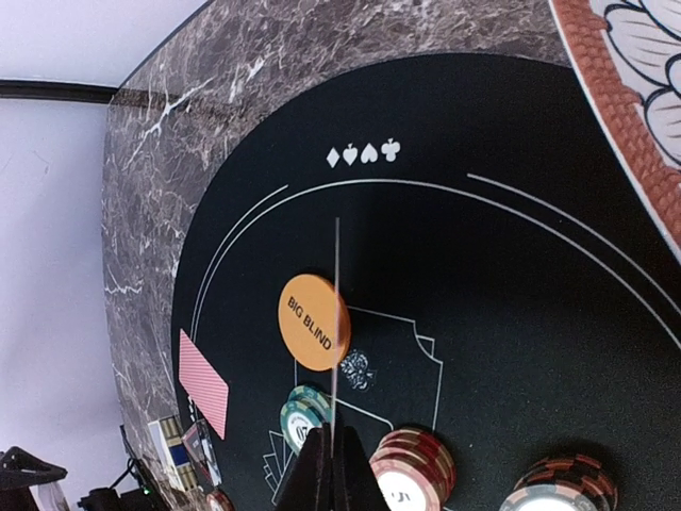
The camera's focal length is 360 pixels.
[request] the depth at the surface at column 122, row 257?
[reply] 46.6 cm
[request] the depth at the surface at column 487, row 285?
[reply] 11.8 cm
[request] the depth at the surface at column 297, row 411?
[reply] 18.6 cm
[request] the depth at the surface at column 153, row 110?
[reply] 35.0 cm
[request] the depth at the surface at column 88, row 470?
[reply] 62.5 cm
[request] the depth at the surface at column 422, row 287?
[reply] 13.6 cm
